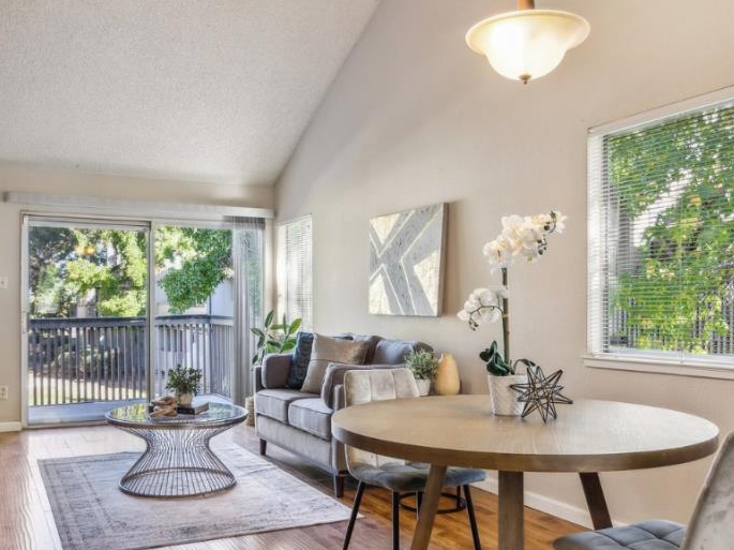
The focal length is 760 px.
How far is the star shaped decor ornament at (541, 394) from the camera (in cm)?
247.7
